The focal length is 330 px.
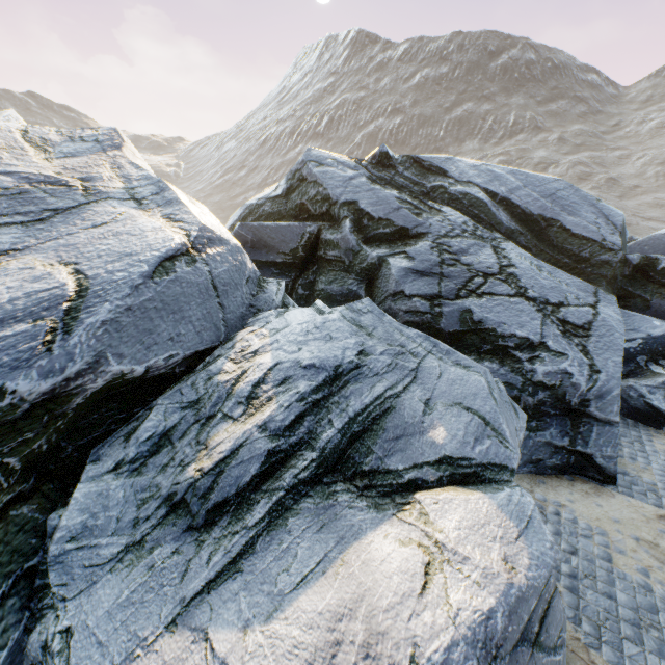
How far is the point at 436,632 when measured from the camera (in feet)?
9.41

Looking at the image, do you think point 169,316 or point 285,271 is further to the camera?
point 285,271

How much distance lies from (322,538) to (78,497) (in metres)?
3.30

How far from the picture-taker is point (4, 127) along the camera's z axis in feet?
27.6

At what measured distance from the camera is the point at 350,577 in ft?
10.9

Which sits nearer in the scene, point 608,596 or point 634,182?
point 608,596

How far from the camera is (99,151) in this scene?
8.98 metres

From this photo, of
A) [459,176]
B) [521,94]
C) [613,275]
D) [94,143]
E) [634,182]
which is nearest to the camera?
[94,143]

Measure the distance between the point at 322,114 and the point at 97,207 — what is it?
87627 mm

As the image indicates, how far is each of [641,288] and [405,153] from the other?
68758mm

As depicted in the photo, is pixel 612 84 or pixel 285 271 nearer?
pixel 285 271

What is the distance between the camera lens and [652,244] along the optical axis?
1583cm

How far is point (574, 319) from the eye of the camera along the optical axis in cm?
822

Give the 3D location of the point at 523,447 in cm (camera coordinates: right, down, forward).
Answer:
(429, 258, 748)

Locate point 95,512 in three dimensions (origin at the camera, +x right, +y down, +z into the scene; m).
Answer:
(-2.99, 2.27, 4.19)

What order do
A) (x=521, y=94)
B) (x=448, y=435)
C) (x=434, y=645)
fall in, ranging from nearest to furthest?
(x=434, y=645), (x=448, y=435), (x=521, y=94)

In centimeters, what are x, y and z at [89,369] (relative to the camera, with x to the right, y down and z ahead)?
(-310, 47, 425)

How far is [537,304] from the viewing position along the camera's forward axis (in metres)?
8.42

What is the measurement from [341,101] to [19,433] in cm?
9446

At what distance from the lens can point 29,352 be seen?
13.0ft

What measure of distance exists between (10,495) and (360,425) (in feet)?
15.0

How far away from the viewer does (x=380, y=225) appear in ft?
33.5

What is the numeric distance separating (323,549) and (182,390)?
10.8ft
